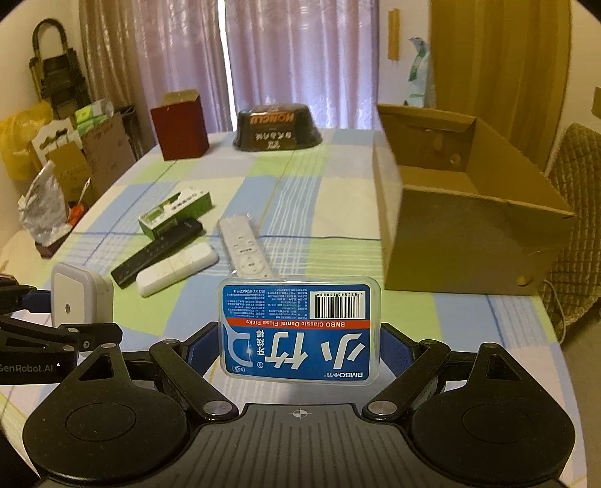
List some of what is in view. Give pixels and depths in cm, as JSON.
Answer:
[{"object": "floss box", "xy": [300, 329], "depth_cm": 11.7}, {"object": "open cardboard box", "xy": [462, 241], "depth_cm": 23.5}]

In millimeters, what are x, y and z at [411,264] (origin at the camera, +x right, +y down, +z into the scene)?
(112, 5, 268)

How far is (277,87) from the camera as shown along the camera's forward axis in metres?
1.328

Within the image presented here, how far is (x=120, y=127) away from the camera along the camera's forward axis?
112.2 centimetres

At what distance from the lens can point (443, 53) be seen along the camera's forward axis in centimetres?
49.5

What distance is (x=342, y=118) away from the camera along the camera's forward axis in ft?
4.593

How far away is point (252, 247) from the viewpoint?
342 mm

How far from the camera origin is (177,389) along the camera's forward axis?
6.2 cm

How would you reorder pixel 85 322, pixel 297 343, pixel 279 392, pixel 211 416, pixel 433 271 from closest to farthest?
1. pixel 211 416
2. pixel 297 343
3. pixel 85 322
4. pixel 279 392
5. pixel 433 271

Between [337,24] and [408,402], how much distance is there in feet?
5.125

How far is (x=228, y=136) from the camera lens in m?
0.691

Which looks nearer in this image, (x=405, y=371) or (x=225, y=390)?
(x=405, y=371)

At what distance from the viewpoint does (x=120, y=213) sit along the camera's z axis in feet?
1.504

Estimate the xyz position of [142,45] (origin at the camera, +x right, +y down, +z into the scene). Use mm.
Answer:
(-906, -1240, 1078)

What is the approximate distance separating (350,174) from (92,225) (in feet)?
1.667

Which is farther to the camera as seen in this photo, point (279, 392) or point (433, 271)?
point (433, 271)

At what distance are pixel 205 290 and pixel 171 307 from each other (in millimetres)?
45

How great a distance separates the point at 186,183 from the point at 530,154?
0.988m
